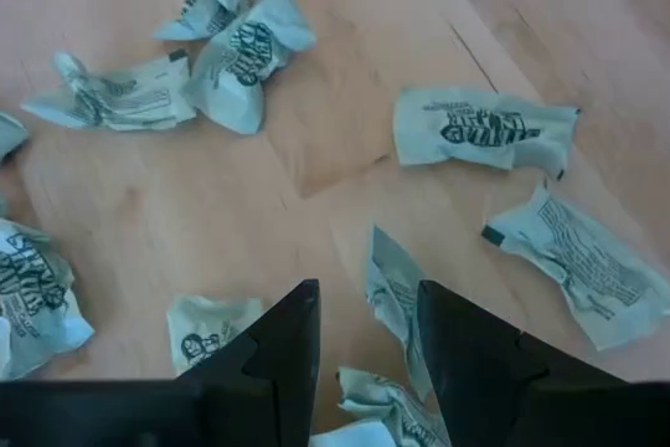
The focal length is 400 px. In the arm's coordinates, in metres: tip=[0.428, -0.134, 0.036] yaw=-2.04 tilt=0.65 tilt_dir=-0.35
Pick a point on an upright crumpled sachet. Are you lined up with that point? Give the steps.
Upright crumpled sachet: at (391, 292)
Going straight down, the gripper lands at: (371, 302)
Offset right in the picture ≈ 0.006 m
Offset up in the picture ≈ 0.003 m
Picture right, in the arm's axes = (cos(yaw), sin(yaw)) = (cos(-2.04), sin(-2.04)) = (-0.452, -0.892)
Picture up, in the arm's axes = (-sin(yaw), cos(yaw)) = (0.892, -0.452)
Move = offset right × picture right + offset up × picture up = 0.006 × (-0.452, -0.892) + 0.003 × (0.892, -0.452) = (0.000, -0.007) m
Goal = tip + move = (0.428, -0.134) + (0.000, -0.007) = (0.428, -0.141) m
Length of the move = √(0.000² + (-0.007)²) = 0.007 m
Lined up (within 0.02 m)? 0.007 < 0.02, so yes
